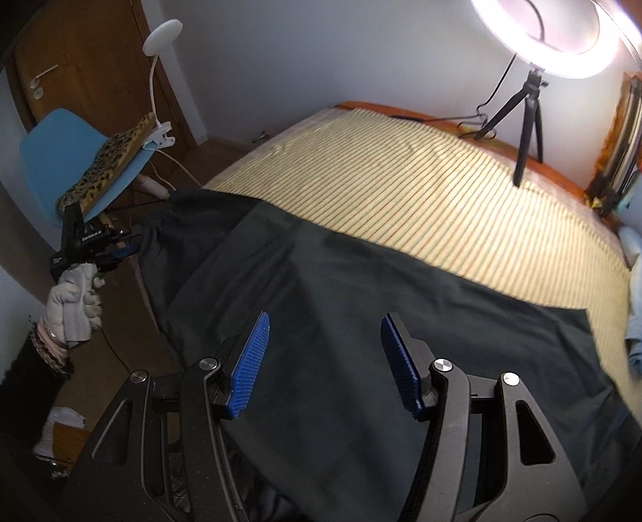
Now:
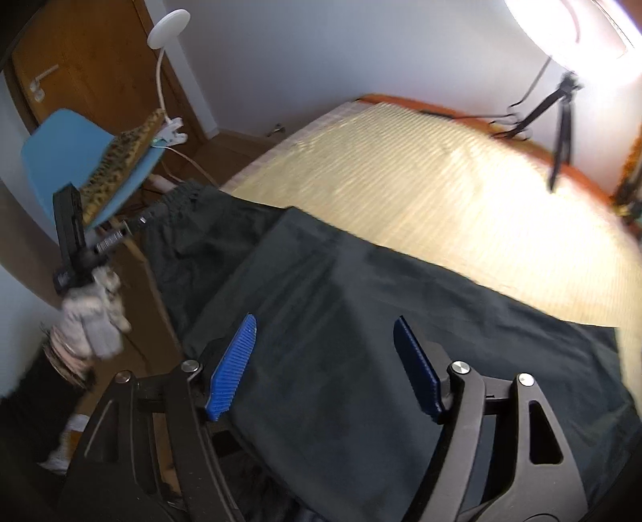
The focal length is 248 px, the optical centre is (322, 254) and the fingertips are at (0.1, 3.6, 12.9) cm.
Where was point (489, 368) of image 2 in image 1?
[443, 344]
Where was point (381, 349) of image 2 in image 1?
[334, 326]
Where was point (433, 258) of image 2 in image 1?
[387, 243]
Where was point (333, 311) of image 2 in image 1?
[290, 288]
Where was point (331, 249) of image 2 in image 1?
[293, 235]
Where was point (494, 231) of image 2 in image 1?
[452, 219]
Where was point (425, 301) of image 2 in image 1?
[378, 281]
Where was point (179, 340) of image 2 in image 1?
[156, 319]
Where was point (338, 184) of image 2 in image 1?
[306, 181]
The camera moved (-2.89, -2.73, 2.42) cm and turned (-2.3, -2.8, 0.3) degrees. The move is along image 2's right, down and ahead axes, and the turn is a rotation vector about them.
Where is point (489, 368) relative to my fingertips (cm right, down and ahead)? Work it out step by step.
In image 1: (443, 344)
Lens distortion: too large to triangulate
Depth by eye ≈ 15.8 cm
Right of the camera ≈ 14.2 cm
Down from the camera ≈ 9.7 cm
From the fingertips = (right, down, depth) − fingertips = (14.2, 9.7, 15.8) − (0.1, 3.6, 12.9) = (14.1, 6.1, 2.9) cm
Is that point where the fingertips would close? no
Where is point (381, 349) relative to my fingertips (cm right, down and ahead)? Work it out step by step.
In image 1: (334, 326)
Lens distortion: too large to triangulate
Depth by eye ≈ 19.0 cm
Right of the camera ≈ 4.9 cm
Down from the camera ≈ 7.9 cm
From the fingertips = (right, down, depth) − fingertips = (4.9, 7.9, 19.0) − (0.1, 3.6, 12.9) = (4.8, 4.3, 6.1) cm
Is that point where the fingertips would close? no
